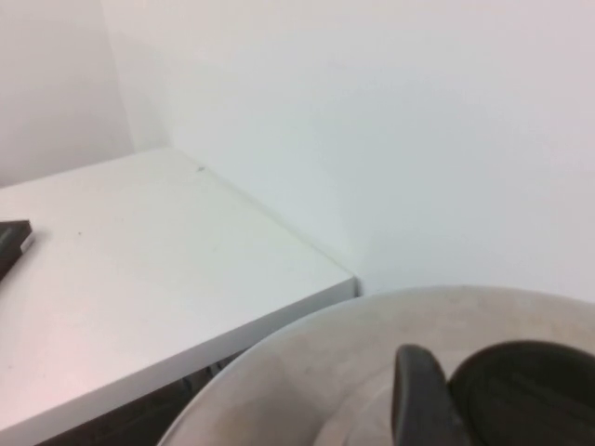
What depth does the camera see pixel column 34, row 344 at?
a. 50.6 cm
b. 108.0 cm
a
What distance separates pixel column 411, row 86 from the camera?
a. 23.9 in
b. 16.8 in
b
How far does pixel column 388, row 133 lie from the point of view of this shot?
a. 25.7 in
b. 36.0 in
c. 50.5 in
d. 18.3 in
d
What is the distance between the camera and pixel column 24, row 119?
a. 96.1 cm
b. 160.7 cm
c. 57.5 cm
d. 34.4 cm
a
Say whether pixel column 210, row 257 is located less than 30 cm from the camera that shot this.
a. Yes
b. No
b
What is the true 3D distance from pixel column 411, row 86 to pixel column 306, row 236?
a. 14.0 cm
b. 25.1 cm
b
